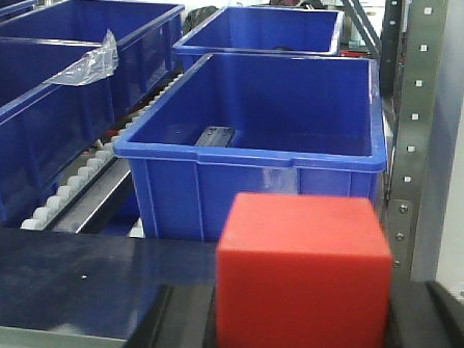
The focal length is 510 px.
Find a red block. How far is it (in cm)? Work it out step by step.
Location: (305, 261)
Opposite edges: (217, 292), (387, 299)
Size in the image = sqrt((387 - 217)**2 + (299 - 292)**2) = 170 px
Actual size ~ 3.2 cm
Distance from the camera = focal length * actual size / size in the image = 510 * 3.2 / 170 = 9.6 cm
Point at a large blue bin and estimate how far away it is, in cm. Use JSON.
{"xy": [35, 126], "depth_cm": 81.9}
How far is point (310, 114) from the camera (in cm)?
105.0
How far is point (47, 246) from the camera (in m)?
0.664
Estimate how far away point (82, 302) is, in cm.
55.8
